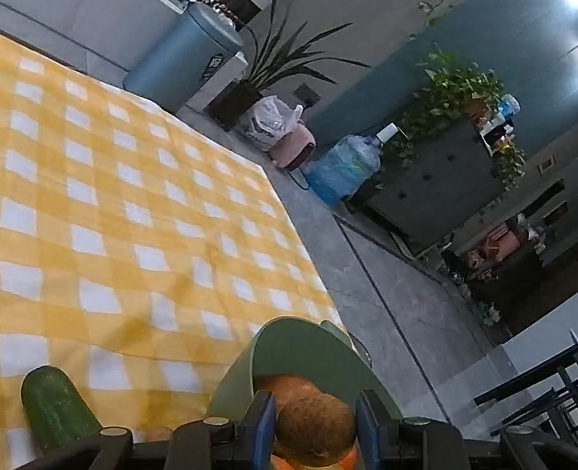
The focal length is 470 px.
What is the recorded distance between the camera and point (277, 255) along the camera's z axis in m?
0.597

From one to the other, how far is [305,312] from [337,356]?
175 mm

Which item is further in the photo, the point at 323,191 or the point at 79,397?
the point at 323,191

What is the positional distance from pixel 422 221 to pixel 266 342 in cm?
322.1

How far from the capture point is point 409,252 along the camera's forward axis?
147.06 inches

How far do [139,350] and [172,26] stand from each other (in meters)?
1.568

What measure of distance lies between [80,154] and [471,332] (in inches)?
155.09

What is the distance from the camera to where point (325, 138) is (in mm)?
2817

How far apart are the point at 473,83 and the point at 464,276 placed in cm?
282.6

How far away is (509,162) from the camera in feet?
11.237

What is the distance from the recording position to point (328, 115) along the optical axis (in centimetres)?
268.8

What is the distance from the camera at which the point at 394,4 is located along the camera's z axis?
7.259 feet

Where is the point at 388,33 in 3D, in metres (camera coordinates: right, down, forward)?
(0.516, -1.104, 2.346)

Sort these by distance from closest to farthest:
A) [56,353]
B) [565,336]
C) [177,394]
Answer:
[56,353]
[177,394]
[565,336]

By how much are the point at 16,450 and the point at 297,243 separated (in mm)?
529

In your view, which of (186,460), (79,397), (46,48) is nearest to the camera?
(186,460)

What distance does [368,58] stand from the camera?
8.035 ft

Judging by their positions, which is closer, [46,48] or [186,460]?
[186,460]

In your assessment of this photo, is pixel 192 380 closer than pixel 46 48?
Yes

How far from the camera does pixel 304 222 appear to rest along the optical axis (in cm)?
215.9

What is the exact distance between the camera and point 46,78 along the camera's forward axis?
1.417ft

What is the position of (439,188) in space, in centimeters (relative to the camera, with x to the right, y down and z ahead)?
(103.0, -34.0, 314.0)

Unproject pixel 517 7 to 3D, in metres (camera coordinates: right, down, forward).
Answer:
(1.369, -1.460, 2.437)
